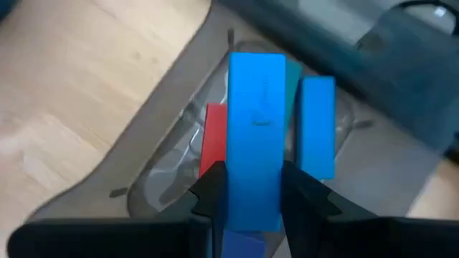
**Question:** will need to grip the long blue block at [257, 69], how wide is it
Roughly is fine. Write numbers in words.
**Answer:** twenty-three millimetres

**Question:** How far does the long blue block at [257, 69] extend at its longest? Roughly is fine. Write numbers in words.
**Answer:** seventy-three millimetres

